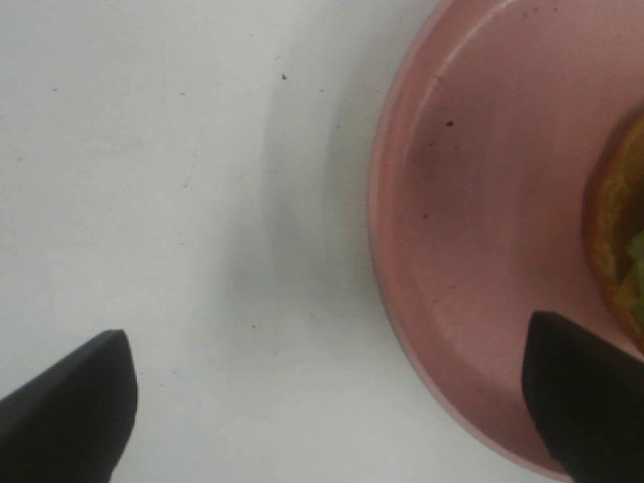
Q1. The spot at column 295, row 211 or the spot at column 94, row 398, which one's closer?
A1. I'd say the spot at column 94, row 398.

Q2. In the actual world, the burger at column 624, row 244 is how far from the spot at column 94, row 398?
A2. Just about 7.6 inches.

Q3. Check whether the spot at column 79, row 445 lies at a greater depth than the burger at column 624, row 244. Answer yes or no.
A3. No.

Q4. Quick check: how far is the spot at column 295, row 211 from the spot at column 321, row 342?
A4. roughly 2.0 inches

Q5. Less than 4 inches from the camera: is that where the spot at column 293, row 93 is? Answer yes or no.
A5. No.

